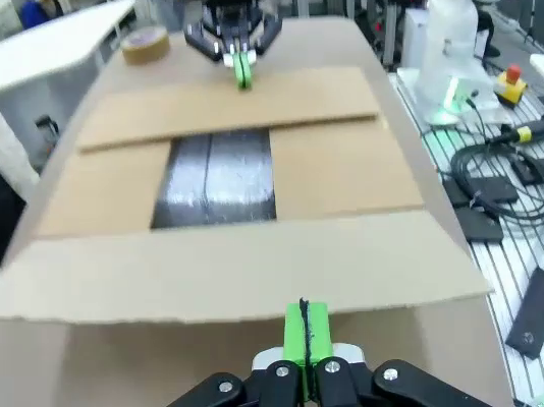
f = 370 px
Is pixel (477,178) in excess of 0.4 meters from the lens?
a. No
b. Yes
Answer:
b
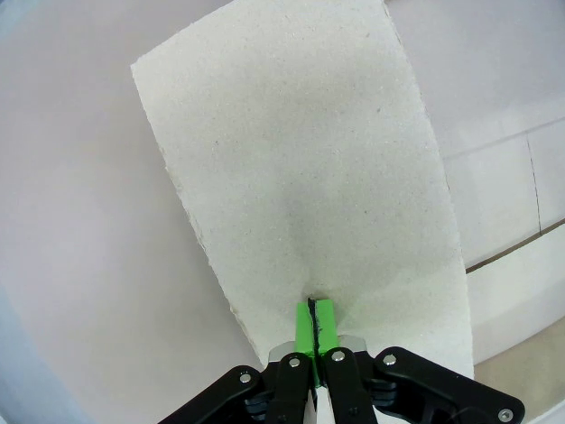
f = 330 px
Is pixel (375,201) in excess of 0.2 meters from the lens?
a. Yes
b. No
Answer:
b
